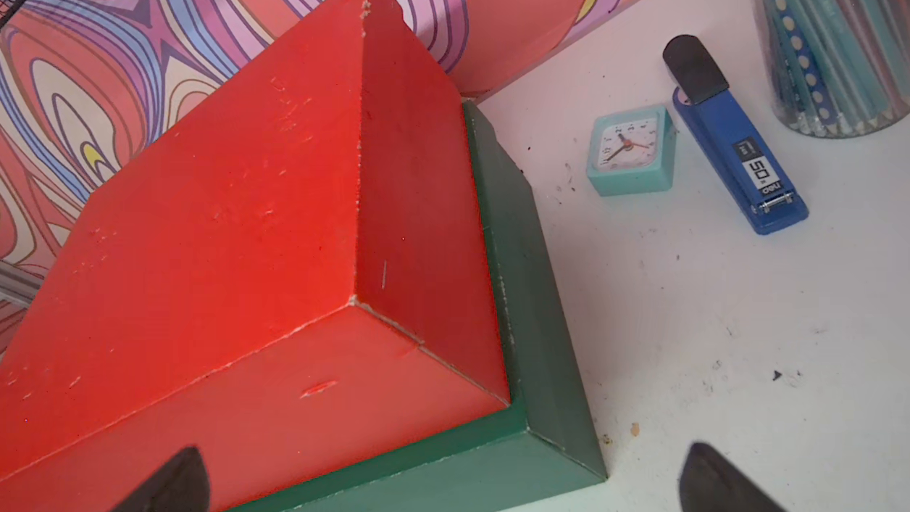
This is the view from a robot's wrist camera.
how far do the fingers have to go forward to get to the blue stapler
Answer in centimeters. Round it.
roughly 26 cm
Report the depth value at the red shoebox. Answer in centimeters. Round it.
roughly 20 cm
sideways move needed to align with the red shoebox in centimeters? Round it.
8 cm left
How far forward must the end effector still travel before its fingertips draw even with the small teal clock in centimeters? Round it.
roughly 33 cm
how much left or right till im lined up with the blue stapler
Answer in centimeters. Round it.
19 cm right
